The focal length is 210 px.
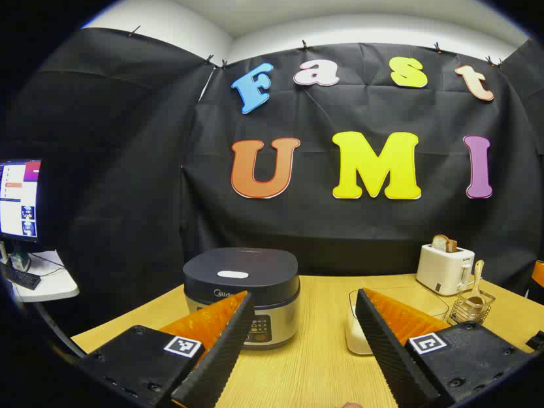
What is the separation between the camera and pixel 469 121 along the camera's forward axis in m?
0.480

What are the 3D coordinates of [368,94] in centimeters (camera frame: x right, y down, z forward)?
(38.1, -53.6, 69.1)

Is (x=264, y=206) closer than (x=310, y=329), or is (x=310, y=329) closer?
(x=310, y=329)

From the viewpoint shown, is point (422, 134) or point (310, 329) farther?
point (422, 134)

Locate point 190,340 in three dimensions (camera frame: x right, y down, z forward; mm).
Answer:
(-43, 72, 73)

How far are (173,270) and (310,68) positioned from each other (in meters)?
1.321

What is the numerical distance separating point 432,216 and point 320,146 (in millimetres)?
535

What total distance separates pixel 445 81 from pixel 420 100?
243 millimetres

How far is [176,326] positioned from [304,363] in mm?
314

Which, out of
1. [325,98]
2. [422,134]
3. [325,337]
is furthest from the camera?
[325,98]

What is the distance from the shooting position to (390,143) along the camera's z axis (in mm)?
647

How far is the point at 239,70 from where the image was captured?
0.956 m

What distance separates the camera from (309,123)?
0.807 m

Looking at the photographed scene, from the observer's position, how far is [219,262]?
1.210 feet

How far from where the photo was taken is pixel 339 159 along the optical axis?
2.415ft

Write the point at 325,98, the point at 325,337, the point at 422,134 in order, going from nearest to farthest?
1. the point at 325,337
2. the point at 422,134
3. the point at 325,98

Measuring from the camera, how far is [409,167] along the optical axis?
617 millimetres

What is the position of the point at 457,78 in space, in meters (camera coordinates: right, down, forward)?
(0.825, -0.700, 0.488)

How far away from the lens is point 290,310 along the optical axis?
0.306 m

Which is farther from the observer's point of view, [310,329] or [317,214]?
[317,214]

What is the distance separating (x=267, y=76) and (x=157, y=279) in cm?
127.5

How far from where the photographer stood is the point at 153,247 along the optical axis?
2.751ft

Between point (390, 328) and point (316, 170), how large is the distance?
2.431 feet
